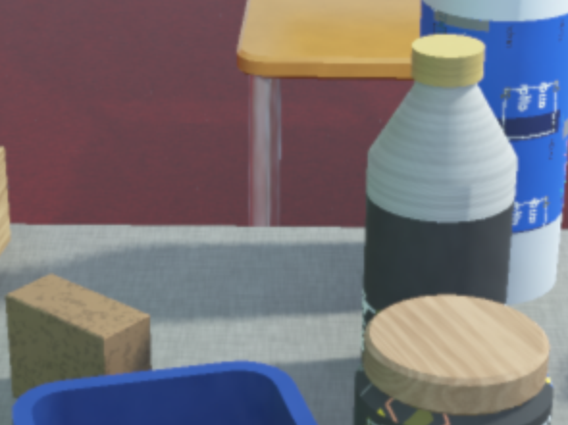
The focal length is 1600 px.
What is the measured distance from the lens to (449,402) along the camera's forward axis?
1.833 ft

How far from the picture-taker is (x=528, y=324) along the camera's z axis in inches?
23.33

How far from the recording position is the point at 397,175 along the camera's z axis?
679 mm

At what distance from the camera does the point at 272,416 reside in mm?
671

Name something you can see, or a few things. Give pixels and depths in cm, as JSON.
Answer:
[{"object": "bottle", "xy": [439, 187], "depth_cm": 67.3}, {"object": "box", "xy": [72, 335], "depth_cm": 68.8}]
